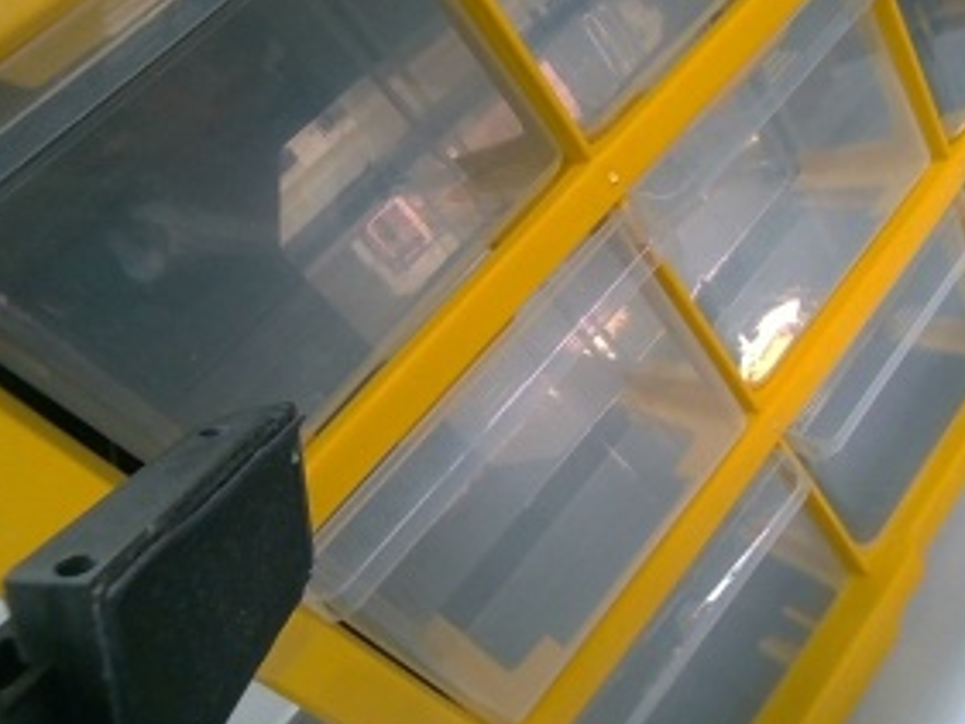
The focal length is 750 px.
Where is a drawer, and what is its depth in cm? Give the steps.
Pixel: (489, 540)
Endpoints: (393, 653), (685, 329)
Apparent span = √((685 − 393)² + (653 − 329)²) = 436 px
Actual span ≈ 11.4 cm
Depth = focal length × actual span / apparent span = 750 × 11.4 / 436 = 19.6 cm
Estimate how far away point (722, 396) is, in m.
0.222
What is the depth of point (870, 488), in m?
0.282
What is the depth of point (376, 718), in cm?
16.9
